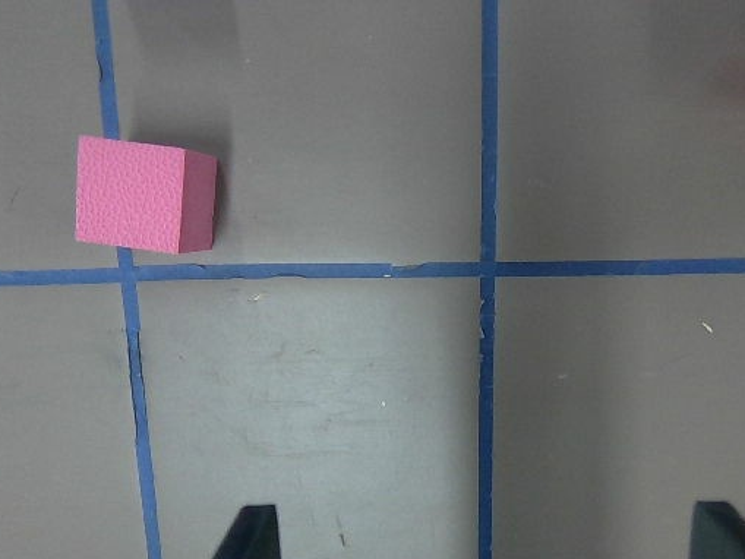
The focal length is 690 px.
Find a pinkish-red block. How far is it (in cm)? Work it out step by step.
Position in the image: (145, 196)
Endpoints: (77, 188), (212, 205)
Span in the image = √((212 − 77)² + (205 − 188)²) = 136 px
Physical span ≈ 7.6 cm
Distance = focal length × physical span / span in the image = 690 × 7.6 / 136 = 38.6 cm
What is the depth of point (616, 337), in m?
0.461
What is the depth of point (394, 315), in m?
0.459
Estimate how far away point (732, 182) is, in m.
0.439
